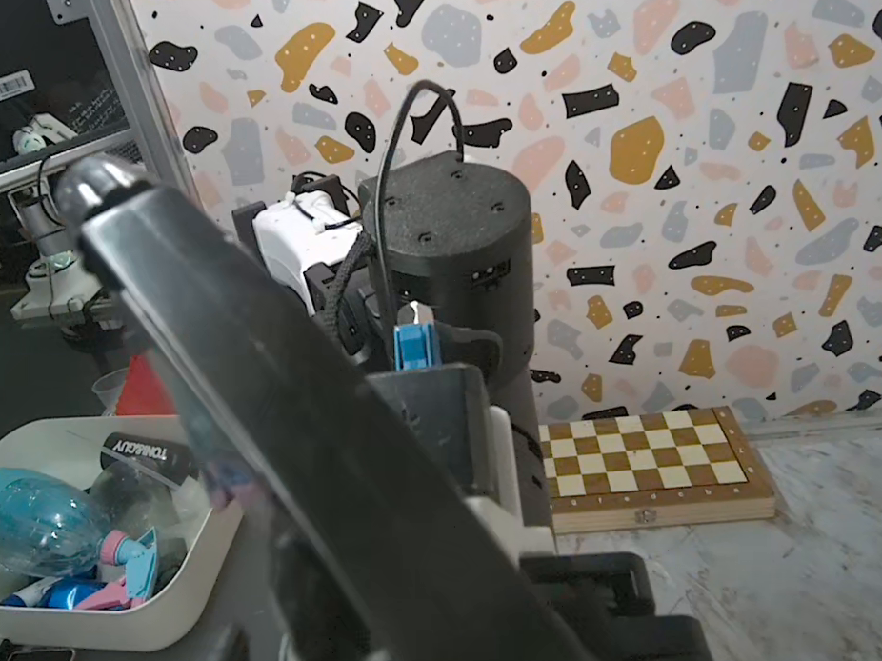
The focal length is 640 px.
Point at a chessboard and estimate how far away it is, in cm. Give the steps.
Pixel: (671, 467)
Edges: (653, 415), (662, 525)
Apparent size = sqrt((662 - 653)^2 + (525 - 415)^2) = 110 px
True size: about 11.6 cm
Distance from the camera = focal length * true size / apparent size = 640 * 11.6 / 110 = 67.5 cm
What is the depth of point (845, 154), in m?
0.636
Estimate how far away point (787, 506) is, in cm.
62.6
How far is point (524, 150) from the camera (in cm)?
66.3
